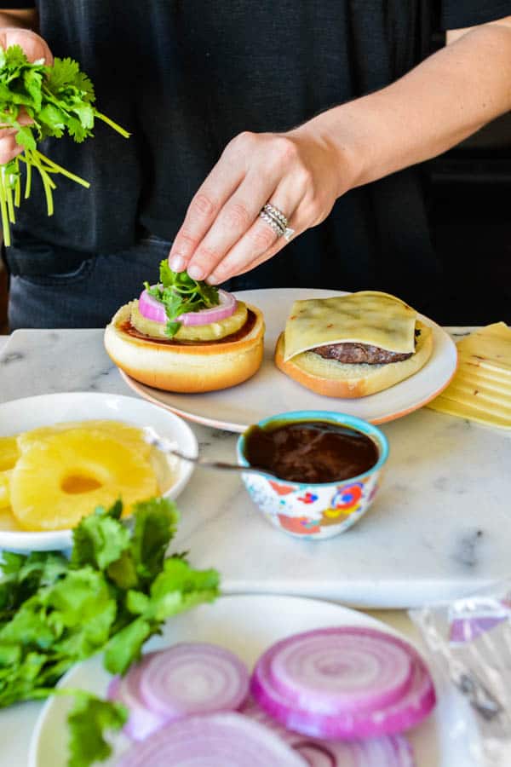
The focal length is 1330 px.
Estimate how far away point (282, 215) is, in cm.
95.0
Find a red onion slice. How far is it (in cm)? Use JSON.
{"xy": [343, 712], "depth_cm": 64.0}
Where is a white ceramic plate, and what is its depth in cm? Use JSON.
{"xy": [289, 390], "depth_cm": 96.2}
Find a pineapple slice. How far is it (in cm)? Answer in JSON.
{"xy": [77, 477], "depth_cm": 80.0}
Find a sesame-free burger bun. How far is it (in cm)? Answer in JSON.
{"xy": [185, 357], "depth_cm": 92.6}
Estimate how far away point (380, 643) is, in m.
0.682
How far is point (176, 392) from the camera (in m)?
0.949
